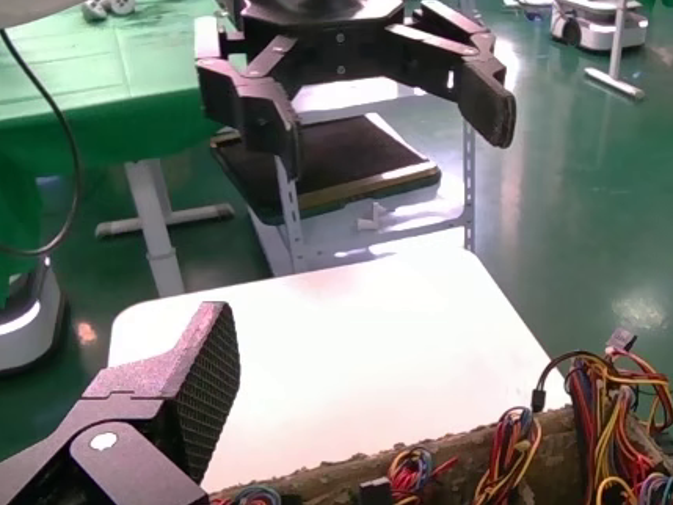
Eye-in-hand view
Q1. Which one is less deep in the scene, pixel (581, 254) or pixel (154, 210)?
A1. pixel (154, 210)

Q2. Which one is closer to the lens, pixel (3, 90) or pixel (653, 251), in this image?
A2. pixel (3, 90)

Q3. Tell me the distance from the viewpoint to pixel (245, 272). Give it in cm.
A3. 247 centimeters

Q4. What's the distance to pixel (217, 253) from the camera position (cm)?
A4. 261 centimeters

